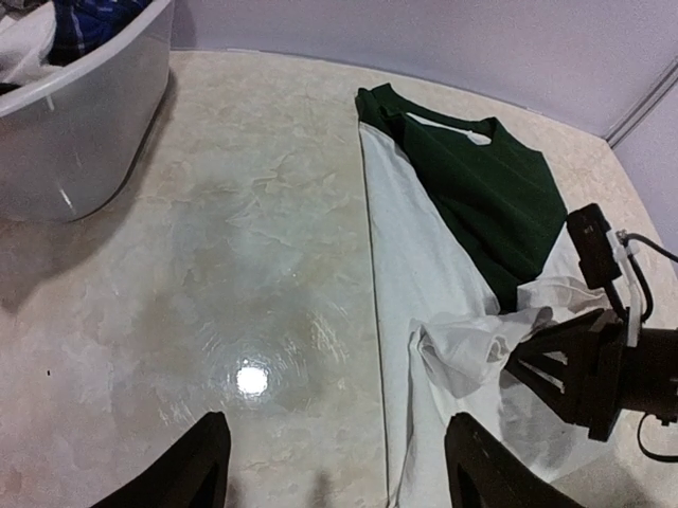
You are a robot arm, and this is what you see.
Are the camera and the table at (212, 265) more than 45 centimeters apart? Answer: No
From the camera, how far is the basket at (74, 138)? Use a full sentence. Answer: The basket at (74, 138) lies at roughly 17.6 centimeters from the camera.
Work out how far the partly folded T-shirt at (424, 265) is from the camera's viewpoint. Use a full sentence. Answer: The image puts the partly folded T-shirt at (424, 265) at a depth of 31.1 centimeters.
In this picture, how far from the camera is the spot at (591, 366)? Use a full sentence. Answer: The range from the camera to the spot at (591, 366) is 17.7 centimeters.
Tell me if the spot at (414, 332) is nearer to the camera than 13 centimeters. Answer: No
